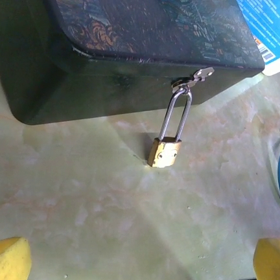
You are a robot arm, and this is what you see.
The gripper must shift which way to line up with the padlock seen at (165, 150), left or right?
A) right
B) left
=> A
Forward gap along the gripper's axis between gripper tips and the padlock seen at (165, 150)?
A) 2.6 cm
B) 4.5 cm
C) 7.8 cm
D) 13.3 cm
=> D
